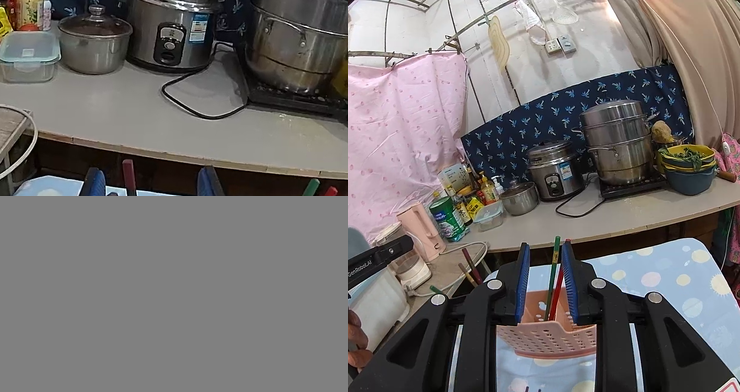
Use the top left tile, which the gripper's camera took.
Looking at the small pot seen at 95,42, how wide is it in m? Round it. 0.17
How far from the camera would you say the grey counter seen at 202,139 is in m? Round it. 0.63
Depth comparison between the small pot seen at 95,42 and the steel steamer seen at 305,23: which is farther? small pot
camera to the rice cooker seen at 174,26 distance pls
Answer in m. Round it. 0.80
